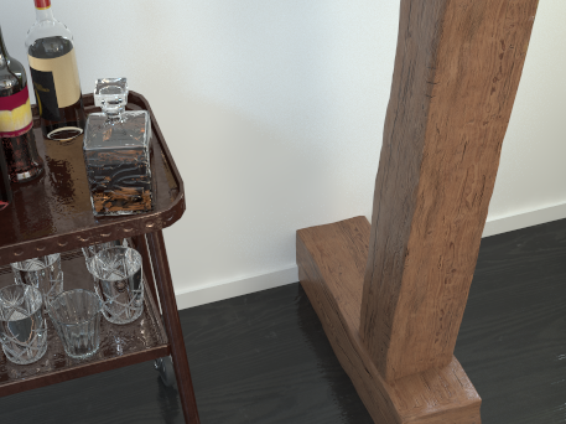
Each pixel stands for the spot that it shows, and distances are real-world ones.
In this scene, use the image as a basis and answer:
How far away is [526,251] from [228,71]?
3.11 feet

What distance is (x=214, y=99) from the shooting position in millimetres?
2309

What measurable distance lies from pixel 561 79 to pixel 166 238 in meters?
0.99

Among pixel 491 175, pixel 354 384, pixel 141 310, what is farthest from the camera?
pixel 354 384

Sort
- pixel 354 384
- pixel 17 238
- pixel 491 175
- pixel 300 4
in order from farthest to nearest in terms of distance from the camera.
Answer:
pixel 354 384 → pixel 300 4 → pixel 491 175 → pixel 17 238

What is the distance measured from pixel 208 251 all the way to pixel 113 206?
2.69 ft

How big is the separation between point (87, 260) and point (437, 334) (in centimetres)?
69

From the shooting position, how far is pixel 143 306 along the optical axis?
6.68 ft

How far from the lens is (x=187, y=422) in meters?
2.06

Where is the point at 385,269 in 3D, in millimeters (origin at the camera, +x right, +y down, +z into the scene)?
(192, 107, 2060)

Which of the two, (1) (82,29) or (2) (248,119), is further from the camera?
(2) (248,119)

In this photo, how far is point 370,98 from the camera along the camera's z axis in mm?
2440

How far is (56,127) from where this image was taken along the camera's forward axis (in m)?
1.91

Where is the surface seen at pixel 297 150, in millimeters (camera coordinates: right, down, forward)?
(33, -138, 2461)

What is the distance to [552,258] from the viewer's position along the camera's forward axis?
273cm

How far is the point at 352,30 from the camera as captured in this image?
2.32 meters

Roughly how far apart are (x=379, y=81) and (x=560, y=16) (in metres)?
0.44

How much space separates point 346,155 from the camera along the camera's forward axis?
8.25 ft

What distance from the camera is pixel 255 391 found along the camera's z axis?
2407mm

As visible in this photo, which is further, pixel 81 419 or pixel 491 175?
pixel 81 419

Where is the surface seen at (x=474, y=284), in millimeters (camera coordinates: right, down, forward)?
(462, 174, 2664)

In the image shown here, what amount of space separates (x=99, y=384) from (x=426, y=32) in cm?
120

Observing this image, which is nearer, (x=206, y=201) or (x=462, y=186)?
(x=462, y=186)
